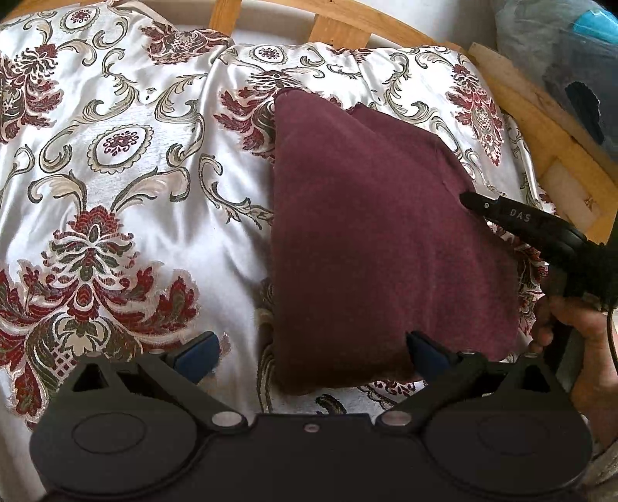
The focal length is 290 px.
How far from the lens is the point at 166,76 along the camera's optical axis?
281mm

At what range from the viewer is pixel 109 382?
0.211 ft

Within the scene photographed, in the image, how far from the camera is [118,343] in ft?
0.44

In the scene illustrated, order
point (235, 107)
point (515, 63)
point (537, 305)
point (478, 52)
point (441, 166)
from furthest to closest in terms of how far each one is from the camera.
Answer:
1. point (478, 52)
2. point (515, 63)
3. point (235, 107)
4. point (441, 166)
5. point (537, 305)

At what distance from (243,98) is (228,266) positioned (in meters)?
0.22

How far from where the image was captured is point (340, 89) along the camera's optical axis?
1.114 ft

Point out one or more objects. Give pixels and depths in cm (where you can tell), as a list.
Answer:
- maroon knit garment [367, 239]
- wooden bed rail [340, 30]: 41.8 cm
- white floral satin bedspread [115, 192]: 18.9 cm

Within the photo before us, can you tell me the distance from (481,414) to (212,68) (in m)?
0.41

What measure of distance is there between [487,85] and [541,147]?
0.16 meters

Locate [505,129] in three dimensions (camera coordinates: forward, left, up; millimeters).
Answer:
(420, -374, 267)

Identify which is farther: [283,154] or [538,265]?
[538,265]

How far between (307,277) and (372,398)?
83mm

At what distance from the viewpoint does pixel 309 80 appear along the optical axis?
0.35 meters

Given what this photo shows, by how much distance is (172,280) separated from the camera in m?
0.17

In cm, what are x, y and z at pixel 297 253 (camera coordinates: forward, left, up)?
(16.3, 0.8, 0.7)

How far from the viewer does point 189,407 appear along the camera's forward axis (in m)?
0.06

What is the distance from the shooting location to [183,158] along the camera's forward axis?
0.736 ft

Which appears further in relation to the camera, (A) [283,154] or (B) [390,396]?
(A) [283,154]
